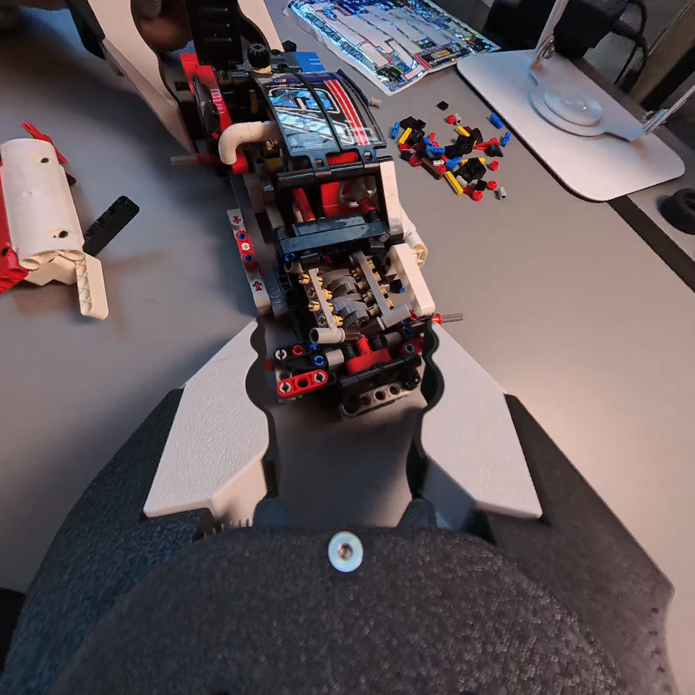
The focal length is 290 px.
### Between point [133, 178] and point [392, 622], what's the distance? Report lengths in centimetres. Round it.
27

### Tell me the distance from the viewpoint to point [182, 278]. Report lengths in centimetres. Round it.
17

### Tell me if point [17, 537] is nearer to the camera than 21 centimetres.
yes

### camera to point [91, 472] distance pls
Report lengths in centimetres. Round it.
13

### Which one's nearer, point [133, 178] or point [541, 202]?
point [133, 178]

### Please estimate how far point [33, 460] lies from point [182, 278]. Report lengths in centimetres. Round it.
11

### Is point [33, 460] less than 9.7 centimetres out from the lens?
no

